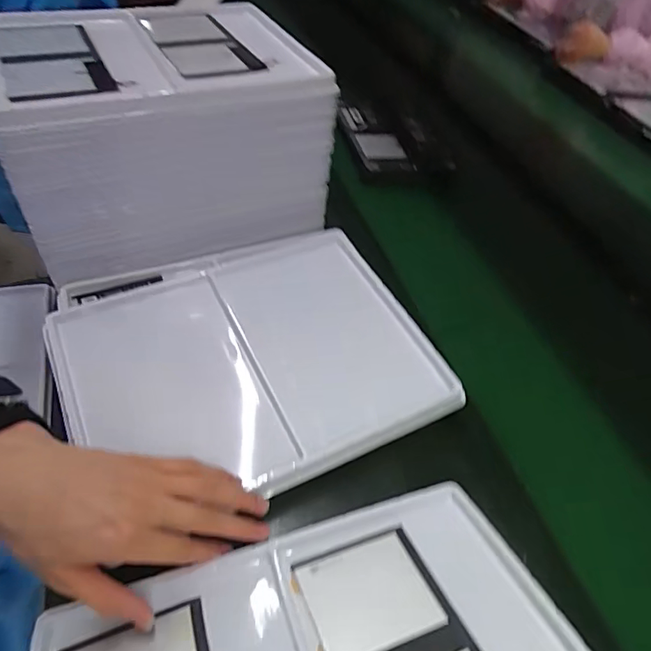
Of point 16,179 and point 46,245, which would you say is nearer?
point 16,179

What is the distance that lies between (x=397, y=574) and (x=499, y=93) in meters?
1.22

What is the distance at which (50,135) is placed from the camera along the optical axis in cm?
41.6

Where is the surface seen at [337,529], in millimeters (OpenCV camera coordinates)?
(9, 157, 378)

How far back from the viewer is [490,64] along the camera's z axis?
4.169 feet

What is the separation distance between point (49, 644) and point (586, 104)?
1235mm

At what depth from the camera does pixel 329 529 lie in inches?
14.86

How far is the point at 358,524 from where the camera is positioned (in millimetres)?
382

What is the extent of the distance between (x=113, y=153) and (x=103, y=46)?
173 millimetres

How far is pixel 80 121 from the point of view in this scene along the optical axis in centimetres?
42.2

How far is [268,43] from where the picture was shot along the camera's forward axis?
575mm

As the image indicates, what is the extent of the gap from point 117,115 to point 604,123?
997 mm

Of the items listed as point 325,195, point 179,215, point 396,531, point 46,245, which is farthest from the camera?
point 325,195

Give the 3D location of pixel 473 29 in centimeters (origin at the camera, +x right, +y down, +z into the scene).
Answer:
(39.4, -78.7, 132.8)

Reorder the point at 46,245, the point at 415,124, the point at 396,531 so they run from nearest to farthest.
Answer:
the point at 396,531, the point at 46,245, the point at 415,124

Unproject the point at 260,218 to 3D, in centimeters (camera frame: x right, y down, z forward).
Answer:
(-7.7, -12.6, 58.4)

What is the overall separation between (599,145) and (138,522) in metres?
1.14

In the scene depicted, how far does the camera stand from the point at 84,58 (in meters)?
0.48

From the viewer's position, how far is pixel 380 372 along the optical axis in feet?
1.58

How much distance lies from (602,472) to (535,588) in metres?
0.21

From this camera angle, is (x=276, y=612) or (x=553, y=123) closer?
(x=276, y=612)

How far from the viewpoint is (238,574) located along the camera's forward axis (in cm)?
35.3

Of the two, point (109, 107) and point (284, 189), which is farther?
point (284, 189)
